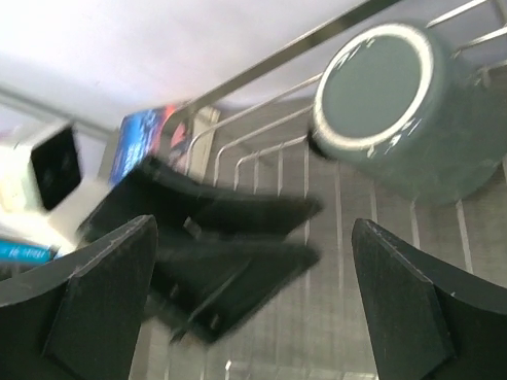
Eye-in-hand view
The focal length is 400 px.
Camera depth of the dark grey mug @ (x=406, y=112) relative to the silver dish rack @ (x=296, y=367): closer.
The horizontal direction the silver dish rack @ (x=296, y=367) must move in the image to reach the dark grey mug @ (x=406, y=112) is right.
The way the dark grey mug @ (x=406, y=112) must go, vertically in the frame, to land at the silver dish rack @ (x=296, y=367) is down.
